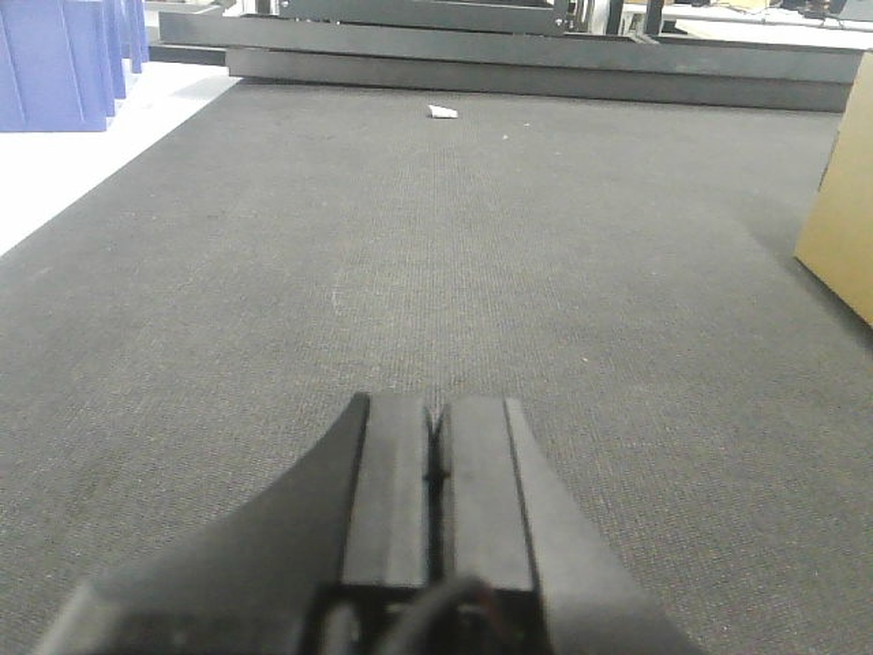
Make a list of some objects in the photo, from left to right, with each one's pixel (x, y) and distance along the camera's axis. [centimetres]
blue plastic bin: [62, 67], 77.4 cm
small white object: [435, 111], 84.7 cm
brown cardboard box: [835, 243], 45.4 cm

